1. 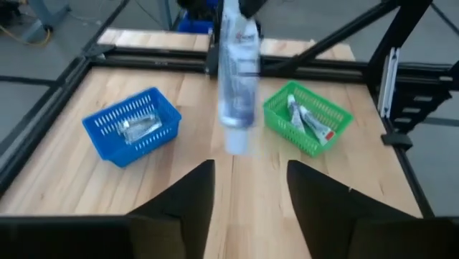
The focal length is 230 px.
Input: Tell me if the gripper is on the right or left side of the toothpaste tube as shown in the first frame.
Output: left
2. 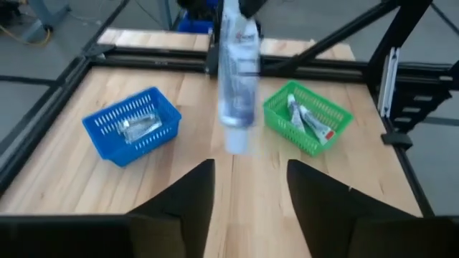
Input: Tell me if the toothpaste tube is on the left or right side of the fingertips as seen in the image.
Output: right
